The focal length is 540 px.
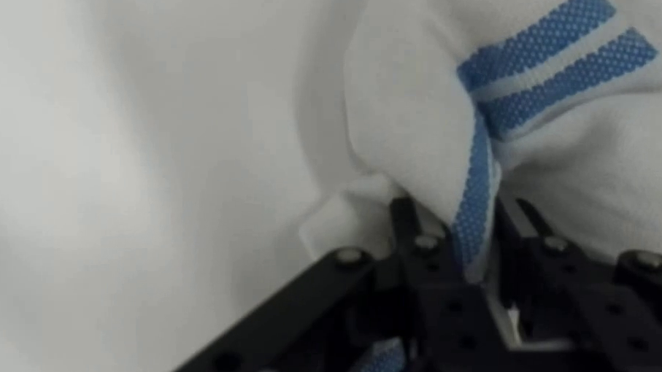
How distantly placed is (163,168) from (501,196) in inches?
4.21

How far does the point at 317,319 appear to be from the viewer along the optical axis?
101 millimetres

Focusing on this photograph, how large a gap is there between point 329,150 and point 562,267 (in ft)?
0.266

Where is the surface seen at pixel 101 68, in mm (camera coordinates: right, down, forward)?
(-70, -36, 168)

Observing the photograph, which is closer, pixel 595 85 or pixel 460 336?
pixel 460 336

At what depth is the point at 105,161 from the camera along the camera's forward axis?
177 millimetres

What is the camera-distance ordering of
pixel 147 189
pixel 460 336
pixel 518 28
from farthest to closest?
1. pixel 147 189
2. pixel 518 28
3. pixel 460 336

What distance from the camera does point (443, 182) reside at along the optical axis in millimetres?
152

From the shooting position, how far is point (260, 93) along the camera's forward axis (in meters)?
0.169

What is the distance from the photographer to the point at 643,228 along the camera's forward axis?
0.167 metres

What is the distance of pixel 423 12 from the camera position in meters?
0.157

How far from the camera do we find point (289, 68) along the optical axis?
16.6 centimetres

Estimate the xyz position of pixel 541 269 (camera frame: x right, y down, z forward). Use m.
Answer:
(0.048, 0.019, 0.122)

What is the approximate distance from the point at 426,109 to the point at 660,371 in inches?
3.75

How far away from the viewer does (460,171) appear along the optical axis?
0.495 feet

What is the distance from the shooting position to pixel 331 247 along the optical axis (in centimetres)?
17.3

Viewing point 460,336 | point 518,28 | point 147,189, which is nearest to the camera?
point 460,336

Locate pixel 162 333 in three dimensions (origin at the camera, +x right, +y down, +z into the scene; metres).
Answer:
(-0.060, 0.052, 0.197)

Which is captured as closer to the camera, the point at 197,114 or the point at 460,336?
the point at 460,336

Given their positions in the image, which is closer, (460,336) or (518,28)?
(460,336)

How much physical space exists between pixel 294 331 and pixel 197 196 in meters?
0.093

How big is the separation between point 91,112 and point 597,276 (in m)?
0.151
